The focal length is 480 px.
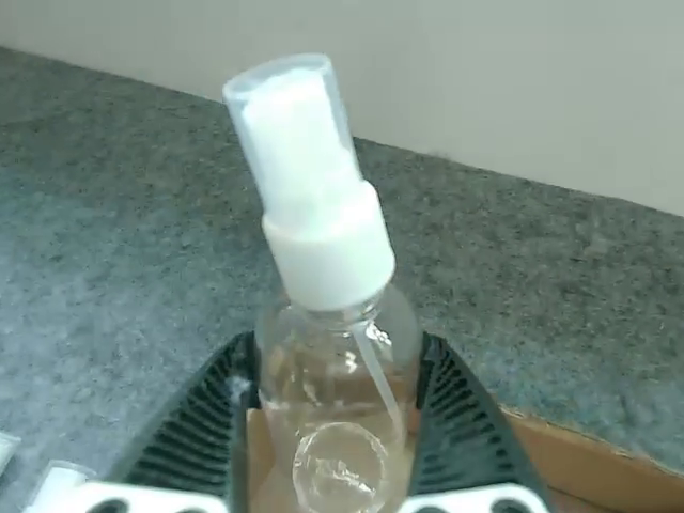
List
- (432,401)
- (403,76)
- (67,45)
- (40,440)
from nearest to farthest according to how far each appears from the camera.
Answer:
(432,401)
(40,440)
(403,76)
(67,45)

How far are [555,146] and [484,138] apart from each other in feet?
0.123

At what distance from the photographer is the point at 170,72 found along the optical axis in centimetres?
34.7

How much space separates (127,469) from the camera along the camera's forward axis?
0.073m

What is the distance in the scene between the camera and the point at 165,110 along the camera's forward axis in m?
0.341

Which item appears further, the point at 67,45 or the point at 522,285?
the point at 67,45

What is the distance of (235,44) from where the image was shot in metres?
0.303

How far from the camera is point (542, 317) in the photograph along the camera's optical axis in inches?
8.80

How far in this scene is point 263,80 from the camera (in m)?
0.074

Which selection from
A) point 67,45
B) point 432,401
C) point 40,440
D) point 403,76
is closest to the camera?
point 432,401

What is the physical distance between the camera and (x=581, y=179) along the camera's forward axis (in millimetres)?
266

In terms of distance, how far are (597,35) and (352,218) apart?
0.617 feet

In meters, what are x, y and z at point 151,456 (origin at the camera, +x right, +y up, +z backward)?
(-0.032, -0.032, -0.077)

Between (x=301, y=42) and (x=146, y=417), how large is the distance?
8.45 inches

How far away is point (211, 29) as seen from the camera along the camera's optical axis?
0.303 metres

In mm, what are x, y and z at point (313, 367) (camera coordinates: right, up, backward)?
(-9, -23, -101)

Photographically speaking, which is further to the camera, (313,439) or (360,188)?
(313,439)

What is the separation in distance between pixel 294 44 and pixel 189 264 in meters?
0.142

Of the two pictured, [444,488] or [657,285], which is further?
[657,285]

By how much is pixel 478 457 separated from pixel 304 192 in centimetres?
5.3

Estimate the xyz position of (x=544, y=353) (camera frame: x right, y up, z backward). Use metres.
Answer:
(0.084, -0.042, -0.213)

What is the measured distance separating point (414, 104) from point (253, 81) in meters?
0.218

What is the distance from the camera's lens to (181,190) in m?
0.290
